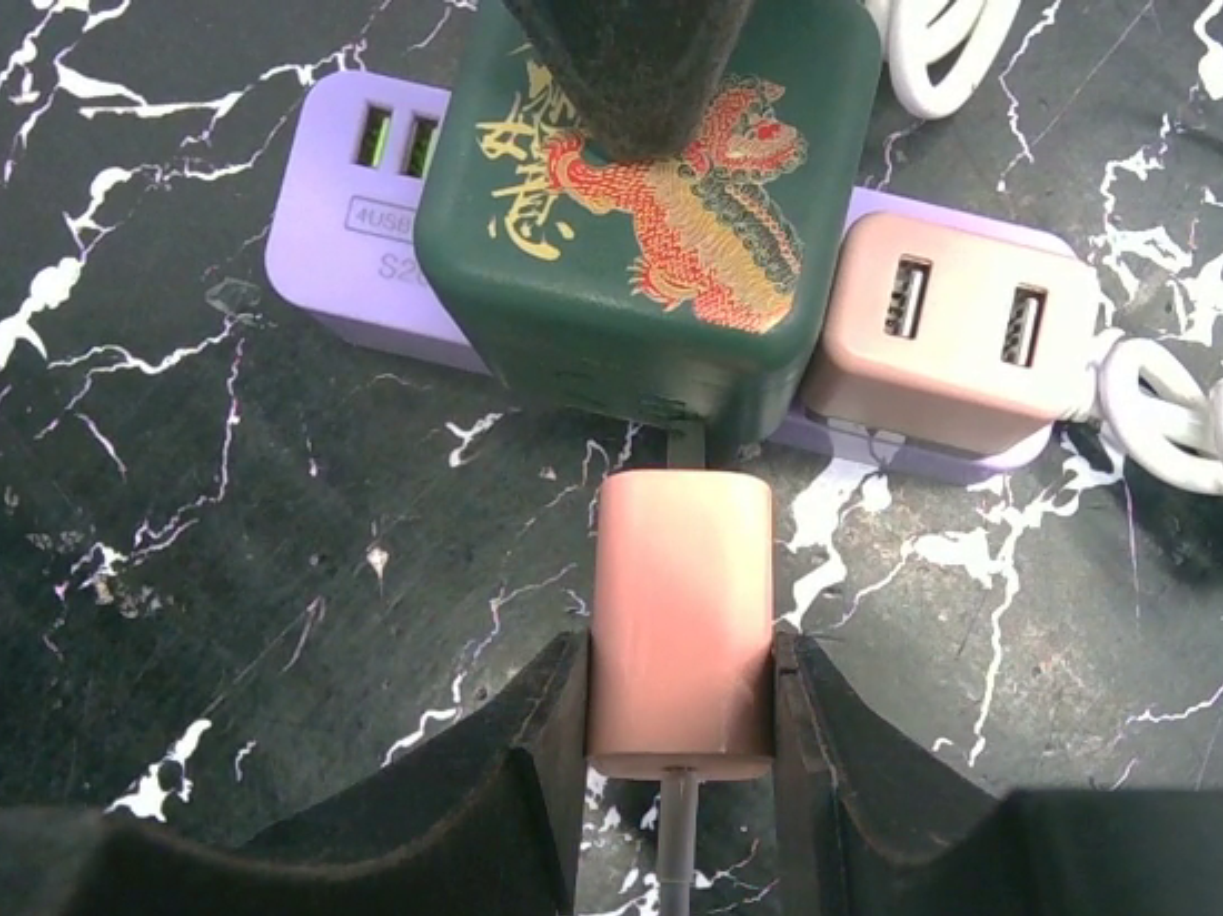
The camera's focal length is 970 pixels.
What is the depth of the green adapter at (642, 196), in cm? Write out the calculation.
Actual size ≈ 5.5 cm
Edge pixels: (434, 149), (839, 241)
Size in the image = √((839 - 434)² + (241 - 149)²) = 415 px
Distance from the camera = focal length · actual size / size in the image = 970 · 5.5 / 415 = 12.9 cm
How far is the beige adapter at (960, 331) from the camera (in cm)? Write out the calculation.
Actual size ≈ 3.3 cm
Edge pixels: (933, 441), (984, 236)
Size in the image = √((984 - 933)² + (441 - 236)²) = 211 px
Distance from the camera = focal length · actual size / size in the image = 970 · 3.3 / 211 = 15.2 cm
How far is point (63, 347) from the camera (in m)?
0.217
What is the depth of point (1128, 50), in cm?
22.2
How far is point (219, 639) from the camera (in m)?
0.215
